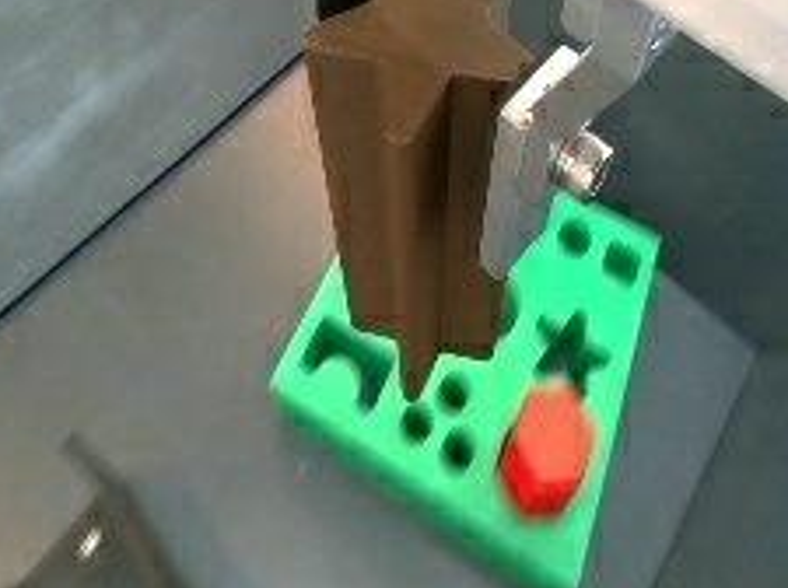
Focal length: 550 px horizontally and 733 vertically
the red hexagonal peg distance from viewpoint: 0.318 metres
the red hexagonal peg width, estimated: 0.046 metres
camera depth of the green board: 0.424 metres
